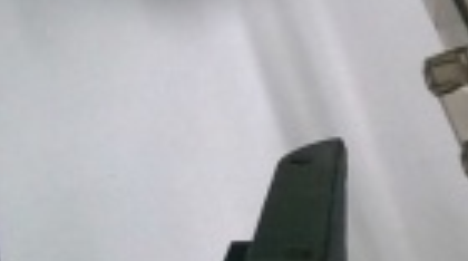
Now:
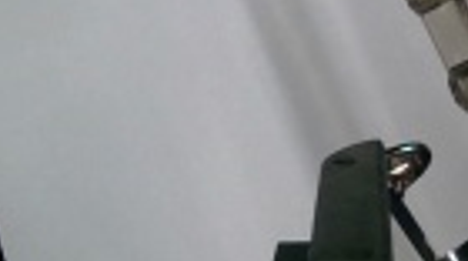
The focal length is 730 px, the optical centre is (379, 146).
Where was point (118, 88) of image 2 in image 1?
[142, 167]
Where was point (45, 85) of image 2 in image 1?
[72, 158]
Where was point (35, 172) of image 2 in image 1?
[49, 238]
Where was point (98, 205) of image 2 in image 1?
out of view
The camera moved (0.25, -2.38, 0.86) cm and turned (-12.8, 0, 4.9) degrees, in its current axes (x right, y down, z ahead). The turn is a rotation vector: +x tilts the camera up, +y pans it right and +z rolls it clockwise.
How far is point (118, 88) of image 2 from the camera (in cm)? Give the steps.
In image 1: (142, 167)
Lens distortion: small
Corrected for the turn = (142, 167) rotated by (12.8, 0, -4.9) degrees = (134, 23)
Disparity in y = 23 - 88 = -65 px
Pixels from centre = 23 - 146 = -123 px
Depth = (focal length × move down - pixels from centre × move ahead) / disparity = (730 × (-2.38) - (-123) × 0.86) / (-65) = (-1737.4 - (-105.78)) / (-65) = -1631.62 / (-65) = 25.1 cm
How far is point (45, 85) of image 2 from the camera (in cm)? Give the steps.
In image 1: (72, 158)
Lens distortion: small
Corrected for the turn = (72, 158) rotated by (12.8, 0, -4.9) degrees = (62, 20)
Disparity in y = 20 - 85 = -65 px
Pixels from centre = 20 - 146 = -126 px
Depth = (focal length × move down - pixels from centre × move ahead) / disparity = (730 × (-2.38) - (-126) × 0.86) / (-65) = (-1737.4 - (-108.36)) / (-65) = -1629.04 / (-65) = 25.1 cm
